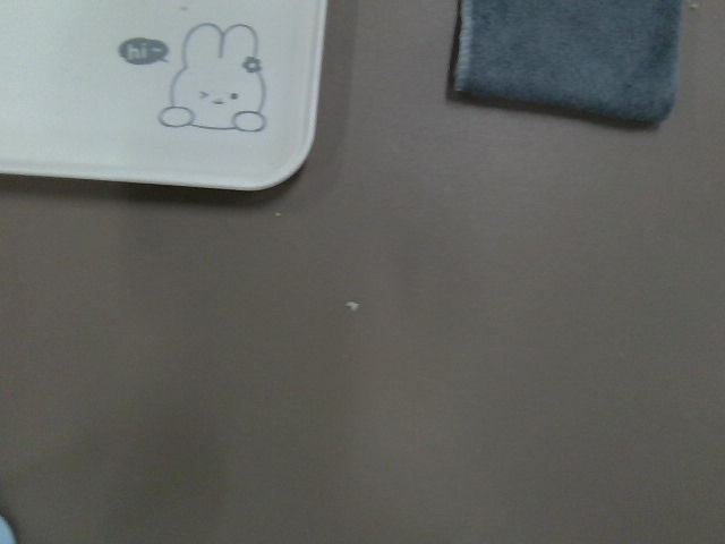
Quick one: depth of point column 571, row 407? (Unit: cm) It's about 28.0 centimetres away.
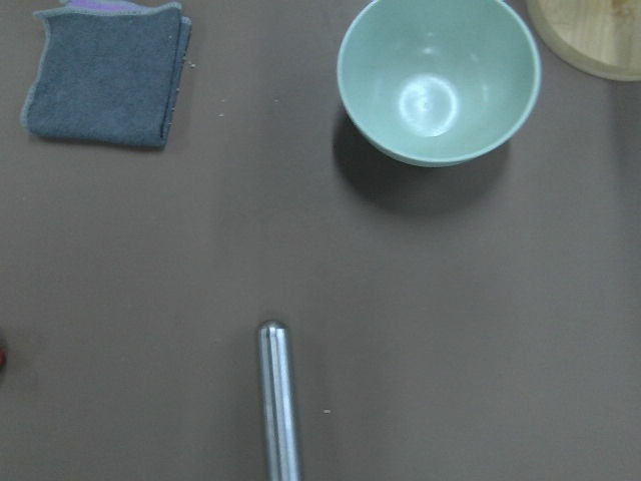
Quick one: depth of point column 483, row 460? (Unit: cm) It's about 31.5 centimetres away.
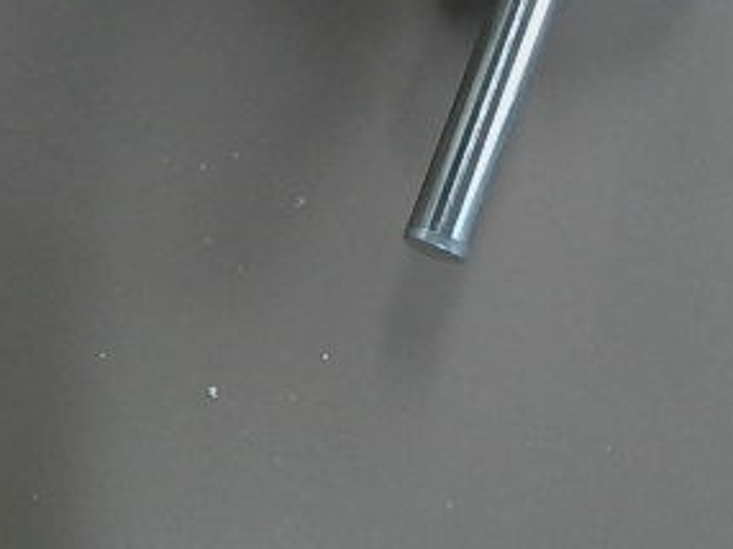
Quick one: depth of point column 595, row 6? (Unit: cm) It's about 38.7 centimetres away.
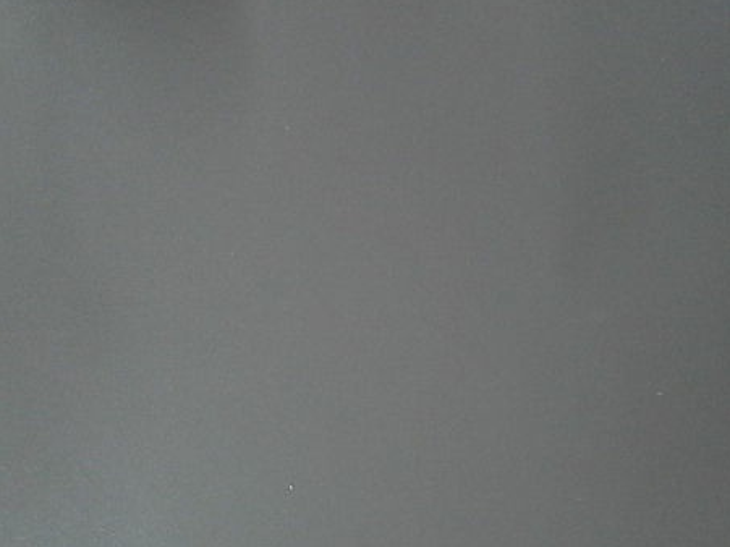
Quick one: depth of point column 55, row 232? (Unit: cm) It's about 32.7 centimetres away.
